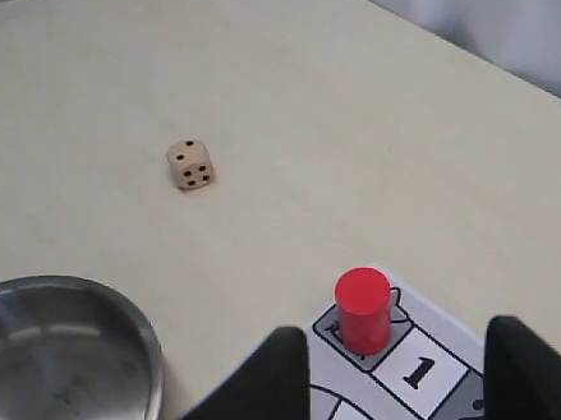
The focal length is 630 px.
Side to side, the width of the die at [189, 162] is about 3.0 centimetres.
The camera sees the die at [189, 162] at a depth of 49.4 centimetres.
